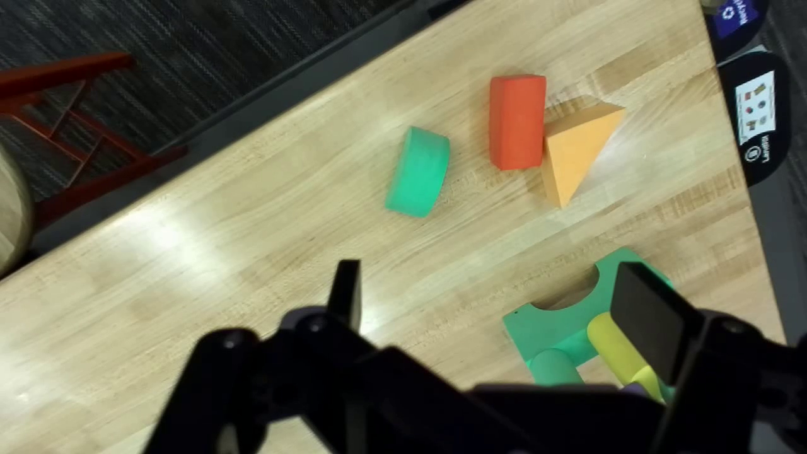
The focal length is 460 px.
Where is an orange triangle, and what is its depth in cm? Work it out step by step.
Pixel: (578, 134)
Edge pixels: (545, 128), (595, 160)
Apparent span = √((595 - 545)² + (160 - 128)²) = 59 px
Actual span ≈ 5.1 cm
Distance from the camera = focal length · actual span / apparent span = 460 · 5.1 / 59 = 39.8 cm
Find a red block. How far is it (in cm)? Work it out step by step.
Pixel: (517, 90)
Edge pixels: (515, 168), (518, 75)
Apparent span = √((518 - 515)² + (168 - 75)²) = 93 px
Actual span ≈ 7.6 cm
Distance from the camera = focal length · actual span / apparent span = 460 · 7.6 / 93 = 37.6 cm
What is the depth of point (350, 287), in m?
0.134
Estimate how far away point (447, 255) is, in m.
0.470
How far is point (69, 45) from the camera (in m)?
1.236
